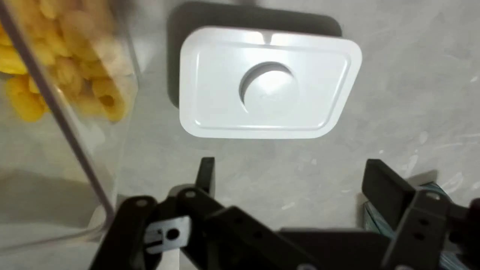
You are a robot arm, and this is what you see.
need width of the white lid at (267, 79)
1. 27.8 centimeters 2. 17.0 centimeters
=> 2. 17.0 centimeters
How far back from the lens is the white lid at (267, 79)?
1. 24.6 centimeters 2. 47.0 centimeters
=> 1. 24.6 centimeters
